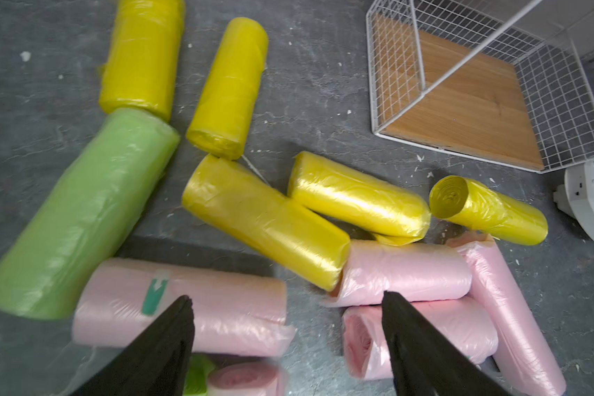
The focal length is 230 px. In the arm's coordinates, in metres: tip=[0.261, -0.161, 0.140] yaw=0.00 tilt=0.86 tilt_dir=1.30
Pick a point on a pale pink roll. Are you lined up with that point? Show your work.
Pale pink roll: at (226, 304)
Where the gripper would land if lowered straight down: (255, 292)
Offset right in the picture: about -0.020 m
Offset up in the picture: about -0.007 m
Picture right, in the arm's axes = (cos(yaw), sin(yaw)) = (cos(0.00), sin(0.00)) = (1.000, 0.000)
Picture up, in the arm's axes = (-sin(yaw), cos(yaw)) = (0.000, 1.000)
Move = offset right * picture right + offset up * picture up = -0.020 * (1.000, 0.000) + (-0.007) * (0.000, 1.000) = (-0.020, -0.007) m
Target = tip + move = (0.261, -0.161) + (-0.020, -0.007) = (0.241, -0.168) m
Distance to move = sqrt((-0.020)^2 + (-0.007)^2) = 0.021 m
Lined up (within 0.02 m)? 0.021 >= 0.02, so no
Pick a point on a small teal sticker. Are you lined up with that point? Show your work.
Small teal sticker: at (156, 290)
Where the gripper would land if lowered straight down: (255, 292)
Offset right in the picture: about -0.066 m
Offset up in the picture: about 0.003 m
Picture right, in the arm's axes = (cos(yaw), sin(yaw)) = (cos(0.00), sin(0.00)) = (1.000, 0.000)
Picture up, in the arm's axes = (-sin(yaw), cos(yaw)) = (0.000, 1.000)
Move = offset right * picture right + offset up * picture up = -0.066 * (1.000, 0.000) + 0.003 * (0.000, 1.000) = (-0.066, 0.003) m
Target = tip + move = (0.261, -0.161) + (-0.066, 0.003) = (0.195, -0.158) m
Distance to move = sqrt((-0.066)^2 + 0.003^2) = 0.066 m
Lined up (within 0.02 m)? 0.066 >= 0.02, so no
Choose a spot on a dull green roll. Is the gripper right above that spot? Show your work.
Dull green roll: at (81, 214)
Where the gripper would land if lowered straight down: (255, 292)
Offset right in the picture: about -0.119 m
Offset up in the picture: about 0.048 m
Picture right, in the arm's axes = (cos(yaw), sin(yaw)) = (cos(0.00), sin(0.00)) = (1.000, 0.000)
Picture up, in the arm's axes = (-sin(yaw), cos(yaw)) = (0.000, 1.000)
Move = offset right * picture right + offset up * picture up = -0.119 * (1.000, 0.000) + 0.048 * (0.000, 1.000) = (-0.119, 0.048) m
Target = tip + move = (0.261, -0.161) + (-0.119, 0.048) = (0.142, -0.113) m
Distance to move = sqrt((-0.119)^2 + 0.048^2) = 0.128 m
Lined up (within 0.02 m)? 0.128 >= 0.02, so no
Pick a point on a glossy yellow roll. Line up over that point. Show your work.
Glossy yellow roll: at (266, 220)
Where the gripper would land if lowered straight down: (255, 292)
Offset right in the picture: about 0.006 m
Offset up in the picture: about 0.049 m
Picture right, in the arm's axes = (cos(yaw), sin(yaw)) = (cos(0.00), sin(0.00)) = (1.000, 0.000)
Picture up, in the arm's axes = (-sin(yaw), cos(yaw)) = (0.000, 1.000)
Move = offset right * picture right + offset up * picture up = 0.006 * (1.000, 0.000) + 0.049 * (0.000, 1.000) = (0.006, 0.049) m
Target = tip + move = (0.261, -0.161) + (0.006, 0.049) = (0.267, -0.112) m
Distance to move = sqrt(0.006^2 + 0.049^2) = 0.049 m
Lined up already (within 0.02 m)? 0.049 >= 0.02, so no
